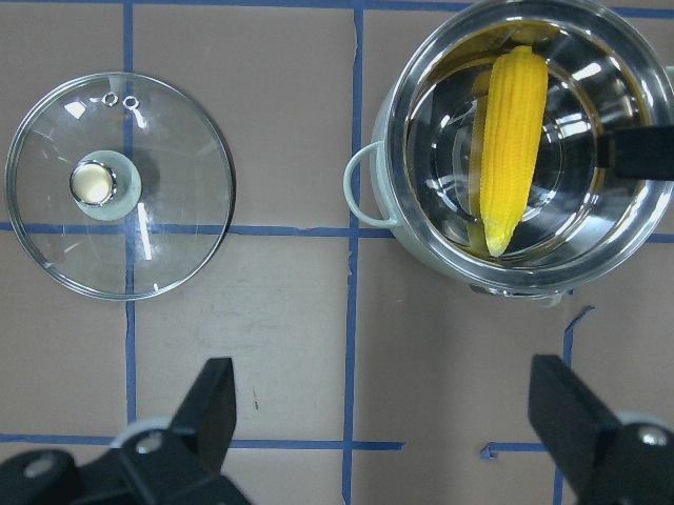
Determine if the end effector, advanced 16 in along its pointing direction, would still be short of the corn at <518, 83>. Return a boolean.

false

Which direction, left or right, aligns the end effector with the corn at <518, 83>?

right

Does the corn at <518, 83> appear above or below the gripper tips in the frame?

above

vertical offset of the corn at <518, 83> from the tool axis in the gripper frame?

4.9 in up

